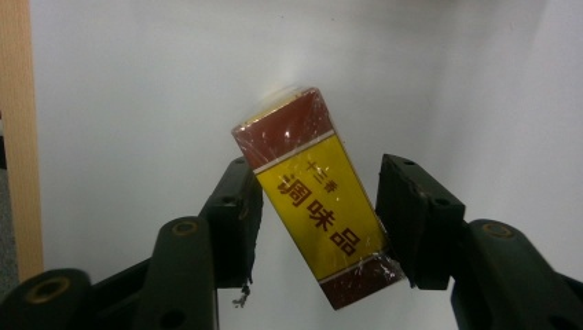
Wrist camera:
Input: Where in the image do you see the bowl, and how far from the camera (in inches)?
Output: Bowl not found
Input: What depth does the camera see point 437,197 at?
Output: 2.9 in
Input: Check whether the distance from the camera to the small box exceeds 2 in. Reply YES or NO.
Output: YES
